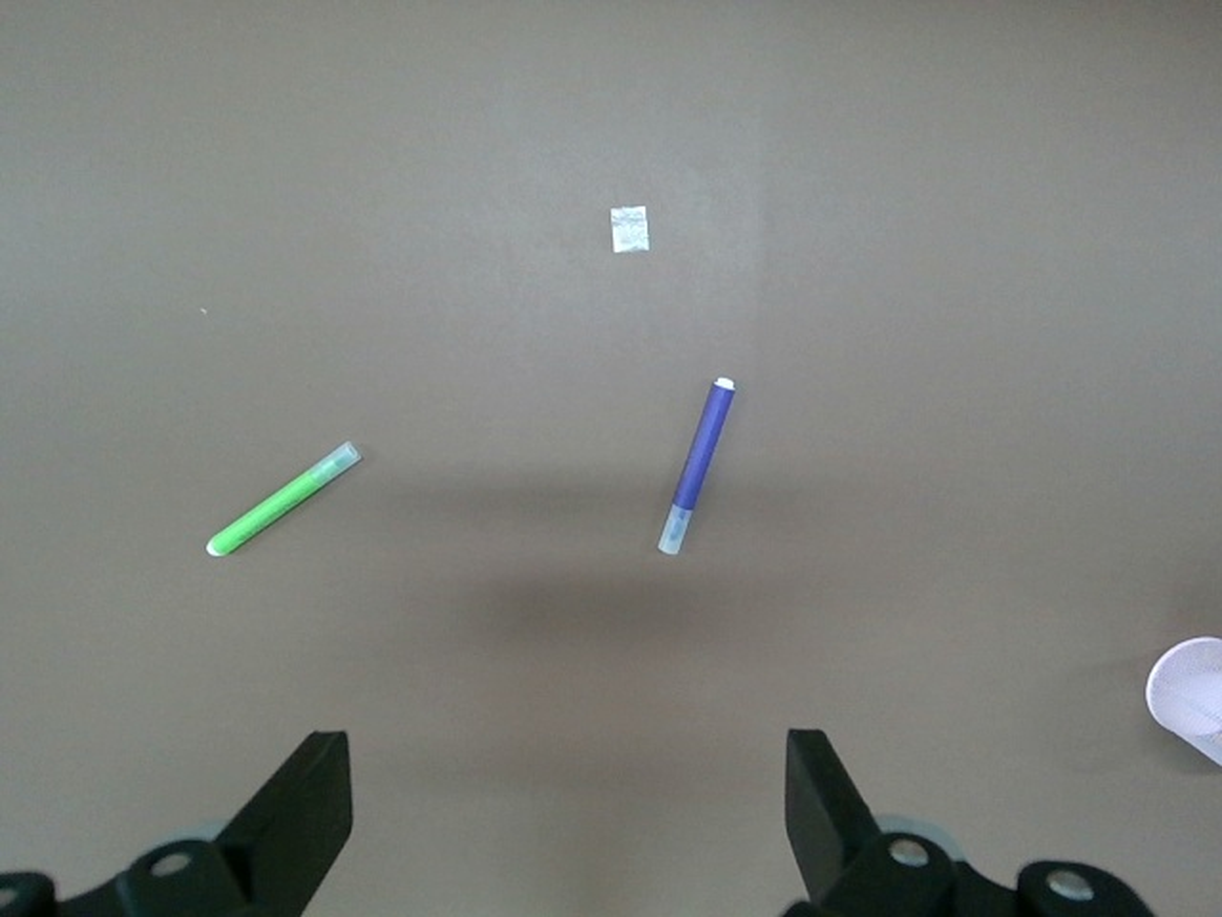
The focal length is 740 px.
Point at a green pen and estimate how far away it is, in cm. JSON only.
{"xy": [346, 457], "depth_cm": 53.2}
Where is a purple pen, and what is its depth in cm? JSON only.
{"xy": [722, 390], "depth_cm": 51.8}
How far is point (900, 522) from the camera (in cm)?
54.6
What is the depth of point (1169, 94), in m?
0.492
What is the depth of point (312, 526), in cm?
54.5
